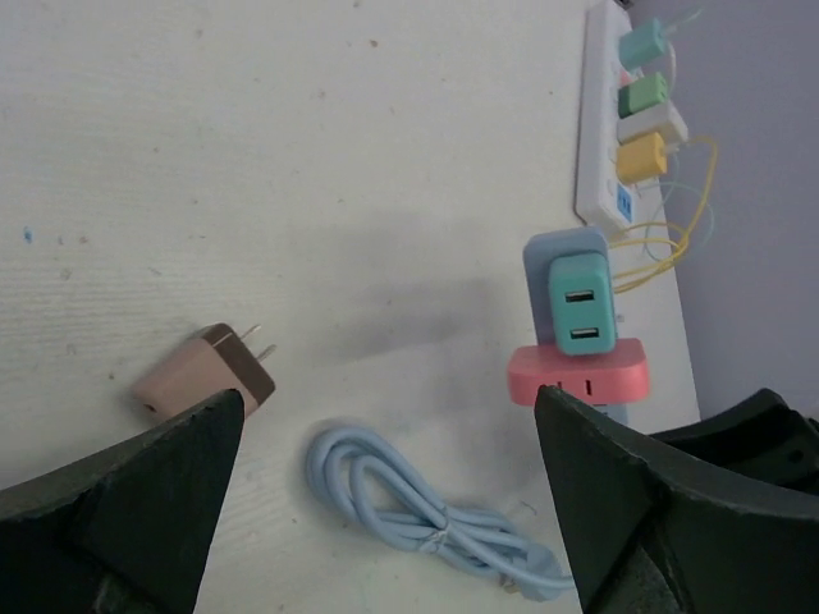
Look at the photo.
Q: Does nudging the brown plug toward the right edge of the picture mean closing in on the pink adapter seen at (612,377) sideways?
A: yes
Q: From the camera's view, which of right or left makes the statement 'the brown plug lies to the ___ of the teal adapter seen at (581,294)' untrue?
A: right
